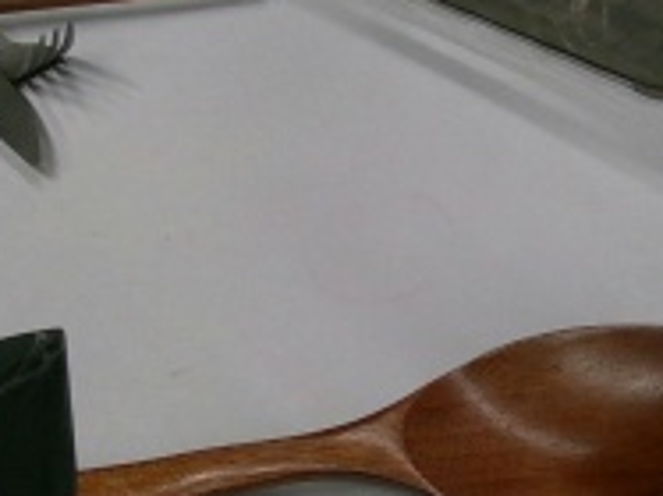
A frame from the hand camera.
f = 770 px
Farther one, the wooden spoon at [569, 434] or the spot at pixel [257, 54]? The spot at pixel [257, 54] sits farther back.
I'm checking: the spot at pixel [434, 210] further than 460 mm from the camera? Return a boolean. false
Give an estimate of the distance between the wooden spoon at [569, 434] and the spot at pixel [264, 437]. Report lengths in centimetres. About 6.3 cm.
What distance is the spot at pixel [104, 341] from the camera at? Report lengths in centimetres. Its depth is about 19.1 cm.
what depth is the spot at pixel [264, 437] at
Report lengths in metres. The camera is 0.163 m from the spot at pixel [264, 437].
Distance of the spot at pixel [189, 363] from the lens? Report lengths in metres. Approximately 0.181 m.
